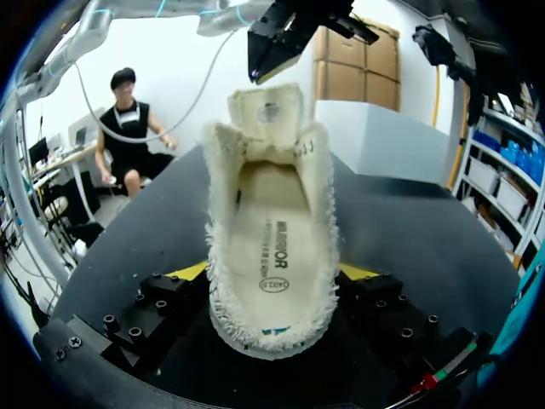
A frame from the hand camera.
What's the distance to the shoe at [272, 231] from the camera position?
Looks like 12 centimeters.

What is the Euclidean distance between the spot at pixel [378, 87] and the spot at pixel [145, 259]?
About 170 centimeters, straight-line.

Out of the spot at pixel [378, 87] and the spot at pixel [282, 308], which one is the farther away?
I'd go with the spot at pixel [378, 87].

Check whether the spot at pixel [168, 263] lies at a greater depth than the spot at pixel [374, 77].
No

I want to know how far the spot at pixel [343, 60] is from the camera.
Estimated at 100 centimeters.

